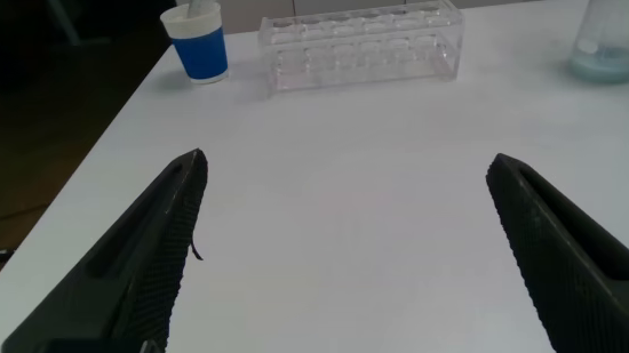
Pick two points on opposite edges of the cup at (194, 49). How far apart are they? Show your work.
True span ≈ 8.5 cm
Edge pixels: (191, 18), (199, 82)
Span in the image = √((199 − 191)² + (82 − 18)²) = 64 px
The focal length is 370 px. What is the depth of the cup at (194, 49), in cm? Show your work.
Depth = focal length × true span / span in the image = 370 × 8.5 / 64 = 49.1 cm
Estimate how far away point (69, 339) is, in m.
0.06
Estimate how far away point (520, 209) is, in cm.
9.8
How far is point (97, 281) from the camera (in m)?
0.07
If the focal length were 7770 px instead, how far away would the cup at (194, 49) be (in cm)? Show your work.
Depth = focal length × true span / span in the image = 7770 × 8.5 / 64 = 1032.0 cm
